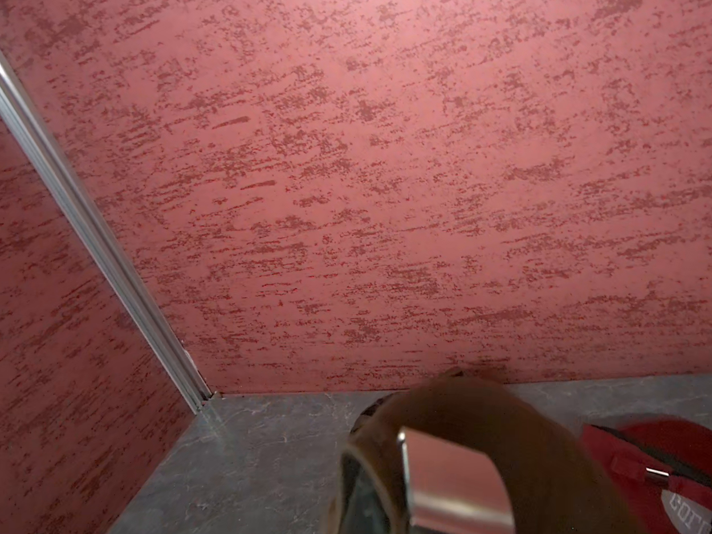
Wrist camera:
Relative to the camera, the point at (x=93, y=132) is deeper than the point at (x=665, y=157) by 273 millimeters.
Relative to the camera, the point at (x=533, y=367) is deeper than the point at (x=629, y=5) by 246 millimeters.
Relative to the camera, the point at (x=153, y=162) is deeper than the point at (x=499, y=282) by 114 millimeters.
